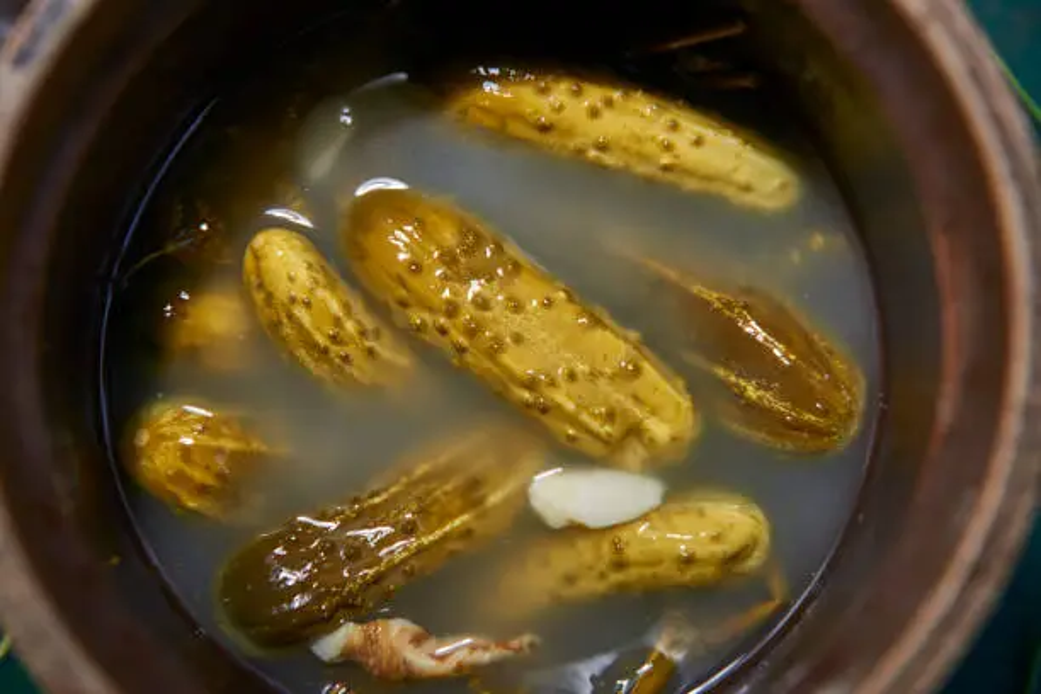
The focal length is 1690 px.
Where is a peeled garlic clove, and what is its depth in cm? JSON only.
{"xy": [592, 497], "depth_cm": 40.2}
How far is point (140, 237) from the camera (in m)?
0.41
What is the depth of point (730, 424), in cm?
40.9
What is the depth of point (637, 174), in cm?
41.6
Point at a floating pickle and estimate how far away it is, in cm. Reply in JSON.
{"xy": [625, 133], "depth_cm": 41.1}
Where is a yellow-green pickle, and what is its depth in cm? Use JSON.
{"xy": [517, 329], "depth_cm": 39.7}
